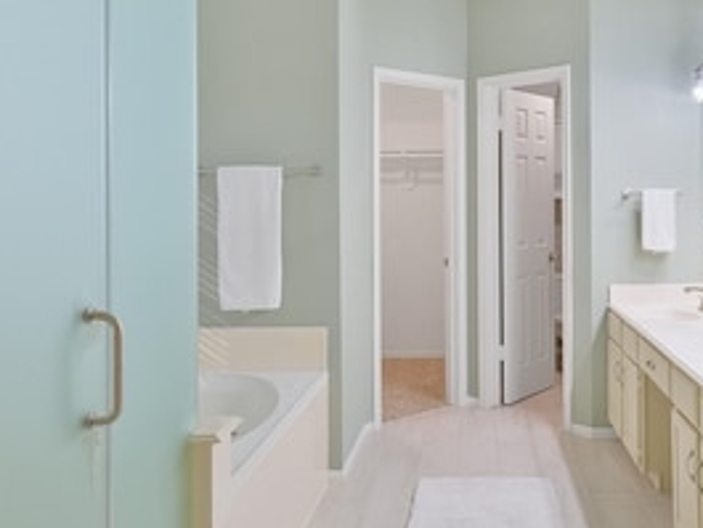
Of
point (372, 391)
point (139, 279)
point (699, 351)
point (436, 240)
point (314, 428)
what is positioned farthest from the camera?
point (436, 240)

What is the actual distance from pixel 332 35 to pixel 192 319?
2001 mm

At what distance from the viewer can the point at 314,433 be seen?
3289 millimetres

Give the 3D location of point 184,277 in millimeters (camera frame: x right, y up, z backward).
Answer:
(-382, -21, -1888)

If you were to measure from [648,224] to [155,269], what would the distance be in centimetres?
281

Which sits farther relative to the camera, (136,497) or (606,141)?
(606,141)

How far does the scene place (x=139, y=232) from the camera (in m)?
1.62

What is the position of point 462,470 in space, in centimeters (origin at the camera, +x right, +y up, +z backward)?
(55, -95, -353)

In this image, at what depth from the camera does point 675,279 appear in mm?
3788

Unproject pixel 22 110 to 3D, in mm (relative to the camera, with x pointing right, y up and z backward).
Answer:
(-479, 238, -1194)

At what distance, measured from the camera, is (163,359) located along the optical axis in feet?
5.82

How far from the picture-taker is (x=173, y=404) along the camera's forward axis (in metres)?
1.87

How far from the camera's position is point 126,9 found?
4.98ft

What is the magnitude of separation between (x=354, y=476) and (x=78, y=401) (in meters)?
2.36

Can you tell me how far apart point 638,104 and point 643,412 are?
1654mm

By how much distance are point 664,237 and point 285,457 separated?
7.27 feet

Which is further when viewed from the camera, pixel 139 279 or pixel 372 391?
pixel 372 391

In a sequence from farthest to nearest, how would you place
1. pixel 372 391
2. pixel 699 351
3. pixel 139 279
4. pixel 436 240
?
pixel 436 240 > pixel 372 391 > pixel 699 351 > pixel 139 279

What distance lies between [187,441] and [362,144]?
7.68 feet

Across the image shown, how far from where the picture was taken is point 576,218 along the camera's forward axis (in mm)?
3922

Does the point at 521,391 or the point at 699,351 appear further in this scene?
the point at 521,391

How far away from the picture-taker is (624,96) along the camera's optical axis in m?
3.77

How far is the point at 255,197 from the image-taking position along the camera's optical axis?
3.54 m
